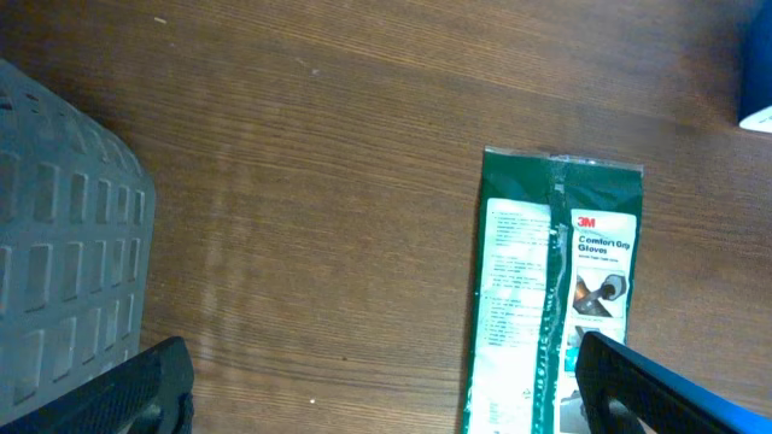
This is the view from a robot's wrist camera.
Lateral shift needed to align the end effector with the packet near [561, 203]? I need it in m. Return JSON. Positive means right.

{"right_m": 0.146}

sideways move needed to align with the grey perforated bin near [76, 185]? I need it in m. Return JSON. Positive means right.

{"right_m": -0.158}

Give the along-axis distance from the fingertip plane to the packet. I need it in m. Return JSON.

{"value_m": 0.229}

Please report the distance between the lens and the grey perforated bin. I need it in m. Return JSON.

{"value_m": 0.198}

